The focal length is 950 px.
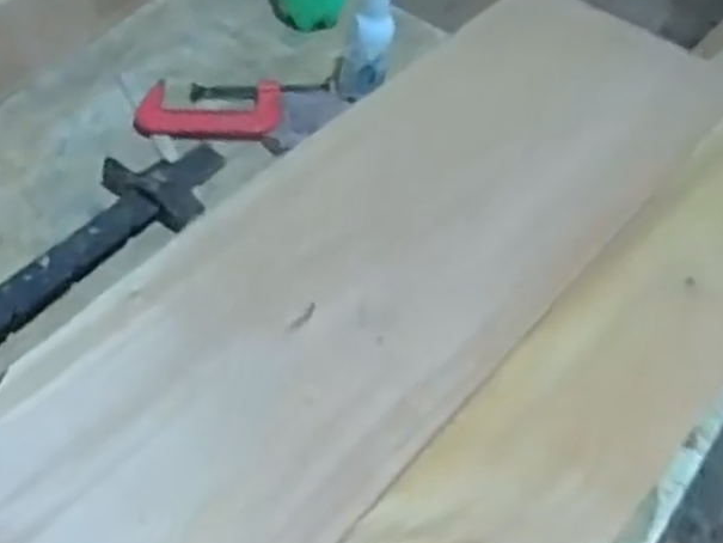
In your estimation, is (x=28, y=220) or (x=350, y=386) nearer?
(x=350, y=386)

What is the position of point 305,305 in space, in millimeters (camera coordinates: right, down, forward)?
(-52, 30, 866)

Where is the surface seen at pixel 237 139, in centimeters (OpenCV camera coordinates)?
(-14.3, -15.2, 108.0)

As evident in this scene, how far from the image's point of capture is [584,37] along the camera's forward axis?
118.9 cm

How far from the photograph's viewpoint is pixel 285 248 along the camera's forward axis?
89.4cm

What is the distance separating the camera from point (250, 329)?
0.853 m

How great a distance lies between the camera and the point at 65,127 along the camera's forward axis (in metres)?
1.076

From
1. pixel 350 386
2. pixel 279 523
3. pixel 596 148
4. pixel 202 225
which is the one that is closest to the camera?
pixel 279 523

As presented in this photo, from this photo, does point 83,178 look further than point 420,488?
Yes

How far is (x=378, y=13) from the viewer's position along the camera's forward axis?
1053mm

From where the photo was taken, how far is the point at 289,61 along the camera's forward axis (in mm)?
1188

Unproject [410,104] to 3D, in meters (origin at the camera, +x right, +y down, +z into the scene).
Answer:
(0.052, -0.182, 1.041)

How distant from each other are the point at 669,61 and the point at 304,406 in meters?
0.668

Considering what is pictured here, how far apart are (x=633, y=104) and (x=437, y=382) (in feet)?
1.459

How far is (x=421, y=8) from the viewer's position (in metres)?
2.573

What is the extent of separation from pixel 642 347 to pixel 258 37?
0.660m

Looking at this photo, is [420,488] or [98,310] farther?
[98,310]

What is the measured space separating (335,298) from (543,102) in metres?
0.361

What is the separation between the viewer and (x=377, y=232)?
0.899 metres

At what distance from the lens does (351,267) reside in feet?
2.903

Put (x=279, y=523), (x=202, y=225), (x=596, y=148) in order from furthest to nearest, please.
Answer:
(x=596, y=148), (x=202, y=225), (x=279, y=523)

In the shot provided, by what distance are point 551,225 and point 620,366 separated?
0.501 ft

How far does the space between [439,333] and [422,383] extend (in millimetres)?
50
